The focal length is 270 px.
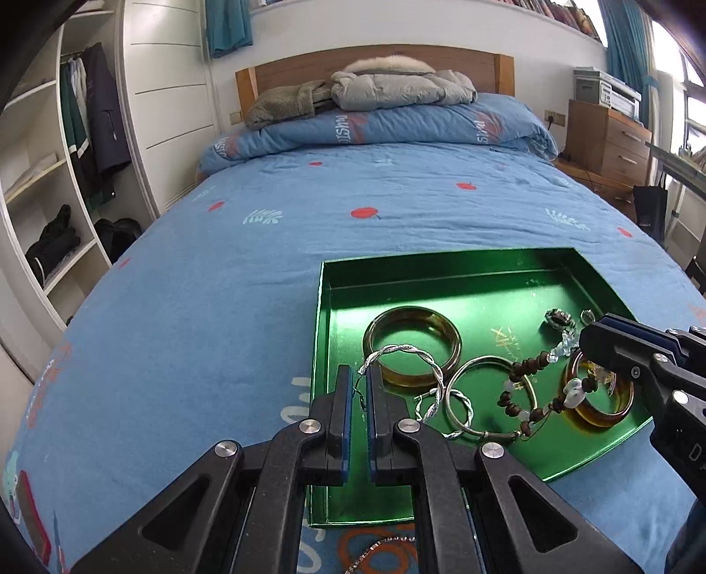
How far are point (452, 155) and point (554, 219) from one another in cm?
45.6

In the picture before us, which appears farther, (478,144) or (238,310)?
(478,144)

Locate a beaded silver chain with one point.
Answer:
(374,545)

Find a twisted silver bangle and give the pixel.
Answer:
[411,353]

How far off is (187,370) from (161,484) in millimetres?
113

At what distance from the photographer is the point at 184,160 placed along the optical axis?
1.08m

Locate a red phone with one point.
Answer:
(29, 508)

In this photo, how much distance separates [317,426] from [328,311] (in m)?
0.17

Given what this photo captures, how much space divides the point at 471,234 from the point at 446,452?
342 millimetres

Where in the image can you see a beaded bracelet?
(530, 393)

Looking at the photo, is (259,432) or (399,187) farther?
(399,187)

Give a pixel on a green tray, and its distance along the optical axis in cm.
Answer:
(321,309), 21.5 cm

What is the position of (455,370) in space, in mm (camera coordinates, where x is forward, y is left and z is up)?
(189, -71, -51)

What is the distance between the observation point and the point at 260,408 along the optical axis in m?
0.18

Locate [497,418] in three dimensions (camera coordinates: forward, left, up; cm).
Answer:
(15.7, -9.5, -8.1)

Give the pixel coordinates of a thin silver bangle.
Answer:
(486,398)

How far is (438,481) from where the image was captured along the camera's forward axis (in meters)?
0.05

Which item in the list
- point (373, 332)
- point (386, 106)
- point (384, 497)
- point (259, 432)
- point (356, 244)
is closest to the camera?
point (384, 497)

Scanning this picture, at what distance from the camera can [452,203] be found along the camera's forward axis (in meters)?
0.43

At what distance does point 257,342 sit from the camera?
0.763 ft

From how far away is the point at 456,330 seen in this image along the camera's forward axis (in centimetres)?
20.5

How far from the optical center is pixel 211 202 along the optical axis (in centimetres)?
58.8

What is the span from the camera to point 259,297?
11.05 inches
